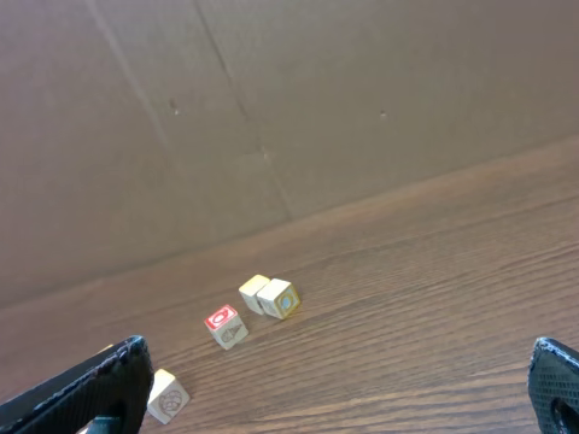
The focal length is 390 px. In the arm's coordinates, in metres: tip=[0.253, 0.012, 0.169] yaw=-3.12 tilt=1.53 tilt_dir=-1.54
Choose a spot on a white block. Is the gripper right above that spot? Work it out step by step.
White block: pixel (224, 323)
Spot straight below the gripper: below the image
Offset right in the image: about -0.182 m
Offset up in the image: about 0.242 m
Image right, in the arm's axes = (cos(yaw), sin(yaw)) = (cos(-3.12), sin(-3.12)) = (-1.000, -0.022)
Image up, in the arm's axes = (-sin(yaw), cos(yaw)) = (0.022, -1.000)
Move = offset right * image right + offset up * image up = -0.182 * (-1.000, -0.022) + 0.242 * (0.022, -1.000) = (0.187, -0.238) m
New position = tip + move = (0.253, 0.012) + (0.187, -0.238) = (0.440, -0.226) m
Distance to move = sqrt(0.187^2 + (-0.238)^2) = 0.303 m
Lined up (within 0.02 m)? 0.303 >= 0.02, so no
